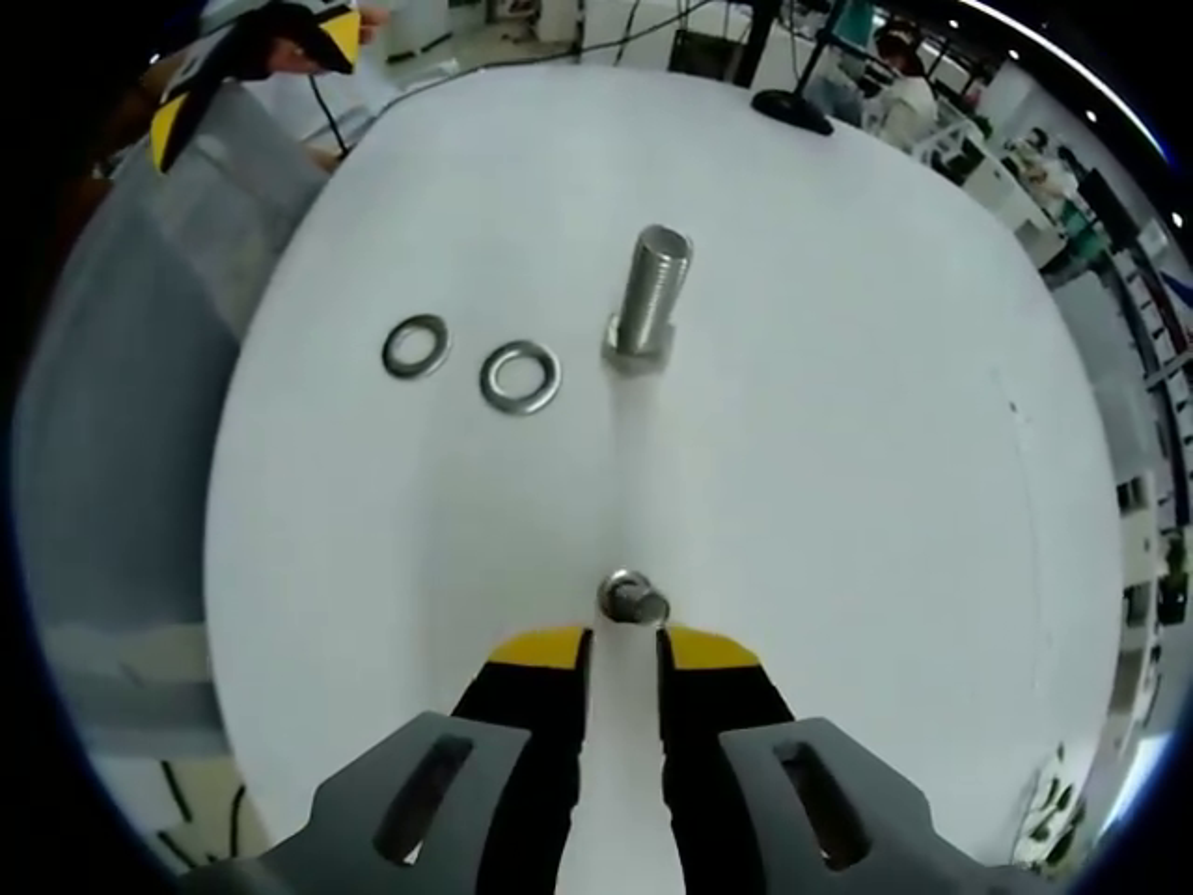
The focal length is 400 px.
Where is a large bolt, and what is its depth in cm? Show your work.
Position in the image: (651, 297)
Endpoints: (626, 287), (675, 302)
Apparent size = sqrt((675 - 626)^2 + (302 - 287)^2) = 51 px
Physical size ≈ 1.8 cm
Depth = focal length * physical size / apparent size = 400 * 1.8 / 51 = 14.1 cm
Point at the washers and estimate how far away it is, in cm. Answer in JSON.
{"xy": [414, 344], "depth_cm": 16.7}
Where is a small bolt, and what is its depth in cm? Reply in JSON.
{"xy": [632, 597], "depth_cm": 13.8}
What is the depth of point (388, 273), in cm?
18.0
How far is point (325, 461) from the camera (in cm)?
14.7
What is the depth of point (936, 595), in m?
0.155
